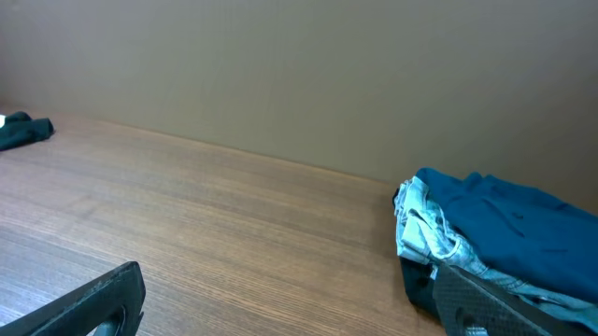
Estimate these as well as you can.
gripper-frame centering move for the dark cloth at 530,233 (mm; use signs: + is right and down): [+259, +134]
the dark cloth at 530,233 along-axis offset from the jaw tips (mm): 202
